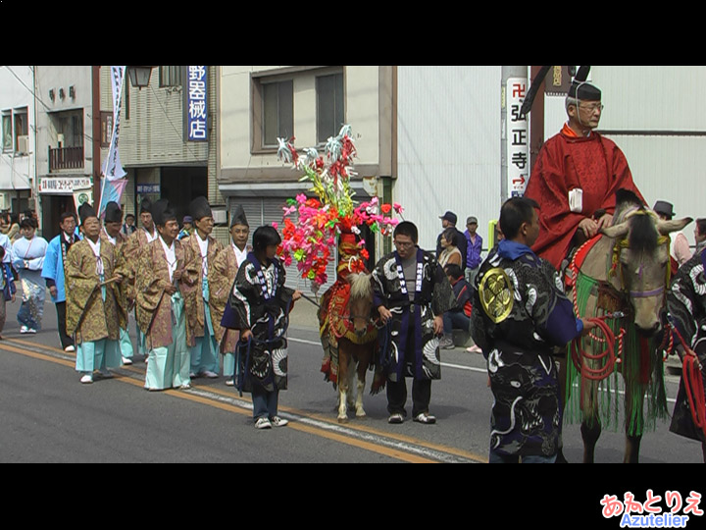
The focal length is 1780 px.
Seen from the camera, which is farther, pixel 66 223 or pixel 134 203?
pixel 134 203

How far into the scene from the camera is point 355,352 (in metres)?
17.6

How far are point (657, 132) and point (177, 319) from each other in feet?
68.9

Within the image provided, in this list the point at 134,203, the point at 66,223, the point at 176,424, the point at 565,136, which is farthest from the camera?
the point at 134,203

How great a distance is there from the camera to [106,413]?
18.4 m

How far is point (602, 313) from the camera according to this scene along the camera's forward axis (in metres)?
12.3

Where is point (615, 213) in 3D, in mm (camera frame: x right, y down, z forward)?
(1822, -358, 12359)

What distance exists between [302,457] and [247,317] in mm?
2464

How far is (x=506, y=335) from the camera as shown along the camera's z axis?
9992 millimetres

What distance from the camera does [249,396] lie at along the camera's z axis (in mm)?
20359

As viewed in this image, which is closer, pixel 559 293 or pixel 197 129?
pixel 559 293

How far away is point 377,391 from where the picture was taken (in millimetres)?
17703

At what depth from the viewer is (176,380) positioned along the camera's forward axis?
21.3 meters

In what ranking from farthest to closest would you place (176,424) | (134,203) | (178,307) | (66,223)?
(134,203)
(66,223)
(178,307)
(176,424)

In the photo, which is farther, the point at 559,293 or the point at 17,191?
the point at 17,191

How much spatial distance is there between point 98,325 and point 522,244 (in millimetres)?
13182

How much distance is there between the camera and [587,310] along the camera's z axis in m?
12.5

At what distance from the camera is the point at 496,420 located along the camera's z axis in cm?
1037

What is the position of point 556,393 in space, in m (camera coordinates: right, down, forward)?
(1.17, 0.74, 10.27)

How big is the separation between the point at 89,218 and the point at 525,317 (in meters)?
13.8

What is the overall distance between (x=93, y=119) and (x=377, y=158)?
26.3 meters

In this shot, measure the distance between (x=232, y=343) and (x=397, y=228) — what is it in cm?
451

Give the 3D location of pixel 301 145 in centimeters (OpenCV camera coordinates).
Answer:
(-133, -309, 4612)
